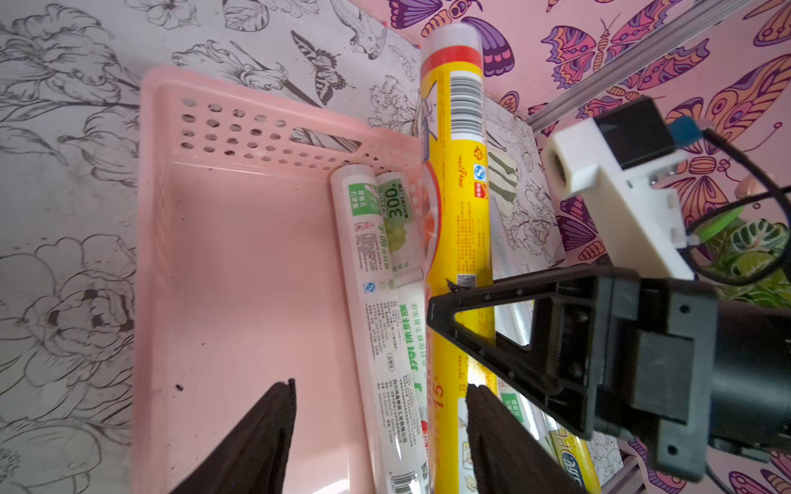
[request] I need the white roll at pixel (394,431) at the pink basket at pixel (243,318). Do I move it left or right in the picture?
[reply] left
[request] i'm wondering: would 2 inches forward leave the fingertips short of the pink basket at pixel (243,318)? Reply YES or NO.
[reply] YES
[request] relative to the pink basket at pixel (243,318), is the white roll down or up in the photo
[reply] down
